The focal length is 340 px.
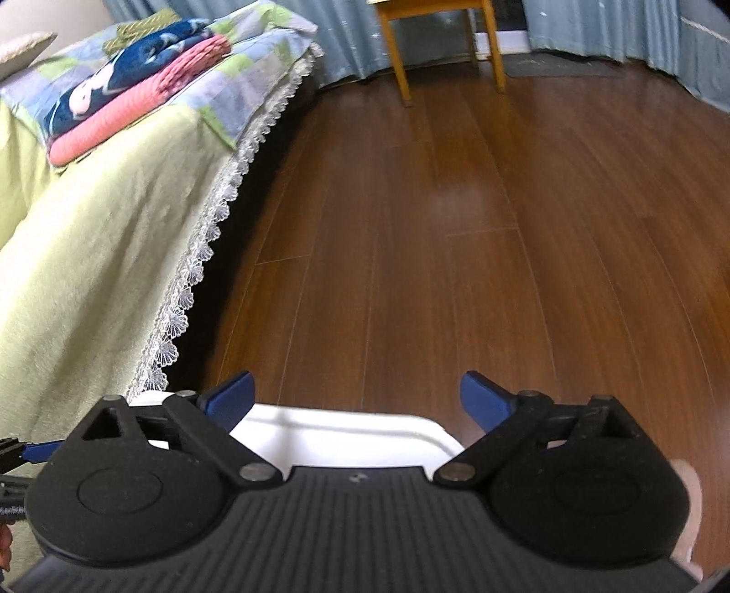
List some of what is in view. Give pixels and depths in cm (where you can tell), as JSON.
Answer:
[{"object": "wooden chair", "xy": [493, 45], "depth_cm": 84.7}, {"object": "slipper", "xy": [693, 486]}]

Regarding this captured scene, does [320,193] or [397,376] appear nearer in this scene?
[397,376]

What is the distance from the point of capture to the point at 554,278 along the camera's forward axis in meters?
0.51

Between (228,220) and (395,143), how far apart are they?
1.797 feet

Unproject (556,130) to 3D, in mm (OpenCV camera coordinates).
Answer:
(569, -460, 763)

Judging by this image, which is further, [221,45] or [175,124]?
[221,45]

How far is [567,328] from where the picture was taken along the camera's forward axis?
1.479 ft

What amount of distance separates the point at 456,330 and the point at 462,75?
1212mm

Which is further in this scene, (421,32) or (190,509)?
(421,32)

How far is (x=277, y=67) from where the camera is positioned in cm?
95.4

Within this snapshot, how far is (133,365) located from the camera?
16.96 inches

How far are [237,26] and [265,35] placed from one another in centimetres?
16.5

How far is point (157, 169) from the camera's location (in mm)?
494

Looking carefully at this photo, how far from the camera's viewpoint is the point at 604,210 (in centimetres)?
55.4

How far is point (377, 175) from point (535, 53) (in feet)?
4.06

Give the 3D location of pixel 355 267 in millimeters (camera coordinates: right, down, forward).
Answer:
(-3, -49, 670)

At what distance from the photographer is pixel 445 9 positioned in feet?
2.55

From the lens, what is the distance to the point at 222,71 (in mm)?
715
